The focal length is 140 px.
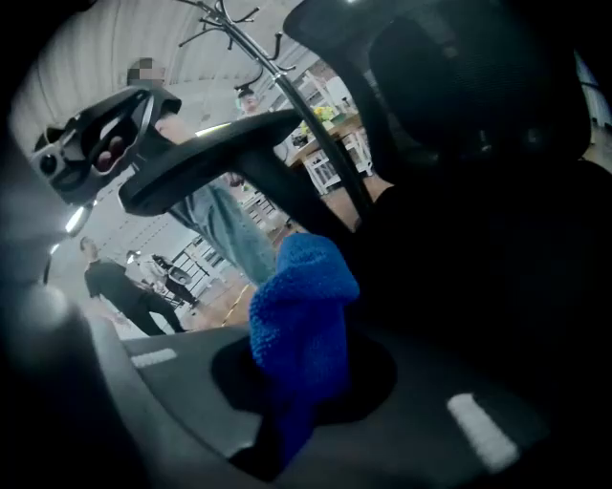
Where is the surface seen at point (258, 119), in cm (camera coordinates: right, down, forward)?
(-5.6, -14.1, 13.3)

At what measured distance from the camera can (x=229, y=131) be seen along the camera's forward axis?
0.119 metres

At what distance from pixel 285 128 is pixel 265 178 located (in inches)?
3.05

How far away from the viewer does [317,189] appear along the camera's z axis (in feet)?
8.834

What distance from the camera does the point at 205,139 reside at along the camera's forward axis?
11.0cm

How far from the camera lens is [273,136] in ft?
0.530

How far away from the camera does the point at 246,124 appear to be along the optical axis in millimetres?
126

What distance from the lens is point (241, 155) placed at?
0.485 ft

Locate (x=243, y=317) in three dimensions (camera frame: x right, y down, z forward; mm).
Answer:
(-552, 655, 1111)

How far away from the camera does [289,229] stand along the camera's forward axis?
7.335 feet

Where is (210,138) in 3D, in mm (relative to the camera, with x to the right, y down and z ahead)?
(-98, -105, 112)

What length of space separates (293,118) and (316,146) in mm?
468

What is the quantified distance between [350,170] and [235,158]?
1.315 ft

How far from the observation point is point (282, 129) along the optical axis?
6.36 inches
